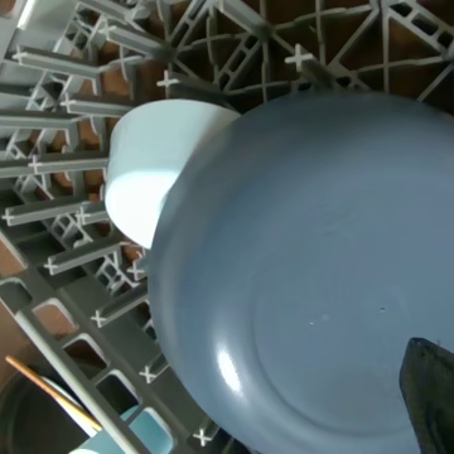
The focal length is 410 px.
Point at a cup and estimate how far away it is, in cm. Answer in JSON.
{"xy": [164, 128], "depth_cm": 21.8}
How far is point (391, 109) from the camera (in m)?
0.173
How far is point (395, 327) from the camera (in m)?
0.169
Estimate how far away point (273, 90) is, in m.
0.281
